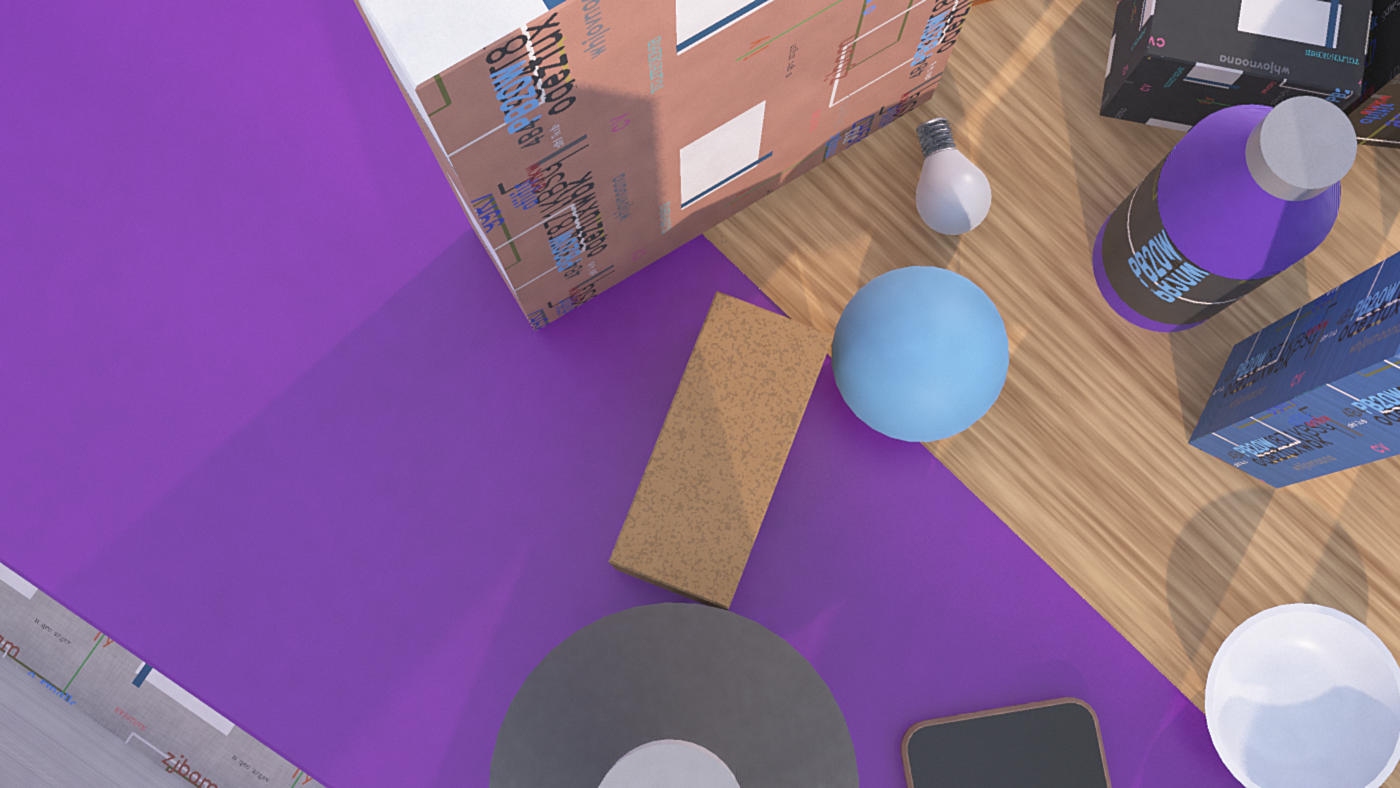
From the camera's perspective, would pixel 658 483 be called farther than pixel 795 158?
No

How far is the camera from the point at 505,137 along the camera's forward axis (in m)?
0.411

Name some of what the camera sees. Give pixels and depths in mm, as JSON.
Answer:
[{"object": "bowl", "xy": [1305, 701], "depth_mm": 594}, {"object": "bottle", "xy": [1224, 212], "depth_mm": 507}]

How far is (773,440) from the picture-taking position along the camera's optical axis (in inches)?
22.05

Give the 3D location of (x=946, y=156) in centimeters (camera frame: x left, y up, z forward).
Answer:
(-9.7, 9.4, 60.9)

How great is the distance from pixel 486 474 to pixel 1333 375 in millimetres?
313

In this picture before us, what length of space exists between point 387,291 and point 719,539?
0.177 m

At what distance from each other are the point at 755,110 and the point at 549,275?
9.9cm

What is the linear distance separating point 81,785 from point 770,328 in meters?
0.801

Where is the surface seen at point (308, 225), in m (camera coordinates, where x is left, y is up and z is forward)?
(0.159, 0.069, 0.629)

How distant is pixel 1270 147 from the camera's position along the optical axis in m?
0.478

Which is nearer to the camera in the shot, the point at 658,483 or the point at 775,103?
the point at 775,103

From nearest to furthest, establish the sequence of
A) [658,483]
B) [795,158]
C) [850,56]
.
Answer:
[850,56], [658,483], [795,158]

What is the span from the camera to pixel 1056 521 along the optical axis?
23.98 inches

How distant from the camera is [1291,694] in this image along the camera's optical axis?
59.4 centimetres

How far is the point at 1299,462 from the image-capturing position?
1.855 ft

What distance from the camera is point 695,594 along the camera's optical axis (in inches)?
21.69

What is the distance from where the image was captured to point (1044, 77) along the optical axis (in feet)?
2.098
